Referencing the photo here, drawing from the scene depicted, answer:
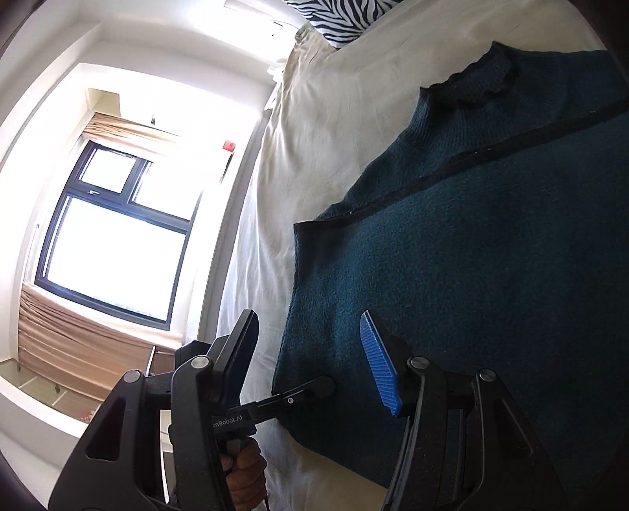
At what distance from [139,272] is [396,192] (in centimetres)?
274.7

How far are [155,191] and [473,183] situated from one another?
293.0 cm

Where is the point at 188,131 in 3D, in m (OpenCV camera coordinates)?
(-1.321, -1.318, 2.143)

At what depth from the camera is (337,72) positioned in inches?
12.62

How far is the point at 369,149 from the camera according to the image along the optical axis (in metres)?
0.185

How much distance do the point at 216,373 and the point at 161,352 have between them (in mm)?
2189

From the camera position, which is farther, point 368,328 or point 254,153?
point 254,153

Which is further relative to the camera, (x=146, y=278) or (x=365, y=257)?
(x=146, y=278)

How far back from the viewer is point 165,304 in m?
2.245

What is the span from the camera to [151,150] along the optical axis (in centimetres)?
206.6

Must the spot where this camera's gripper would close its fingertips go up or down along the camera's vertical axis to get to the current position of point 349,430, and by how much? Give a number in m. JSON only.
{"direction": "down", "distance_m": 0.086}

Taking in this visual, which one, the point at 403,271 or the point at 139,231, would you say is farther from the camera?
the point at 139,231

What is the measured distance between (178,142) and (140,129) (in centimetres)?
50.5

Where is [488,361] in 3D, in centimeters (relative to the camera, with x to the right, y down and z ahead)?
(8.0, 4.8, 7.8)

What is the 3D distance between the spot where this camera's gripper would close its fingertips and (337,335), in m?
0.052

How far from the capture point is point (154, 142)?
2.059 metres

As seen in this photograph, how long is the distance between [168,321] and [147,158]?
1.814 metres

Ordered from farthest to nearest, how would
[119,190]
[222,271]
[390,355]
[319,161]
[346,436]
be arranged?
1. [119,190]
2. [222,271]
3. [319,161]
4. [346,436]
5. [390,355]

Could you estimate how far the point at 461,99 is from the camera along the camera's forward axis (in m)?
0.110

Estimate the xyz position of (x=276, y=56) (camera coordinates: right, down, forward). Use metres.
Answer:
(-0.294, -1.717, 1.573)

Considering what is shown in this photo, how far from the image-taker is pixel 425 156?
13.3 cm

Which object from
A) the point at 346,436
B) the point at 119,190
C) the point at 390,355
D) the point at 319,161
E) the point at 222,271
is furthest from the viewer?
the point at 119,190

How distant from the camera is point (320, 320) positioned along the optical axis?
19.0 cm

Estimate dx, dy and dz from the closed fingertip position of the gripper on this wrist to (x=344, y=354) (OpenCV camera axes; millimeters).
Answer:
(23, 35, 31)

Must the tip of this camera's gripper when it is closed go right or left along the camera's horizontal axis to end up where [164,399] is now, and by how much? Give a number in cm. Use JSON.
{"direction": "left", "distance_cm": 4.9}

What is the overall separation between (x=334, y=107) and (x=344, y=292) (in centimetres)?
24.2

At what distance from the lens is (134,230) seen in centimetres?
213.9
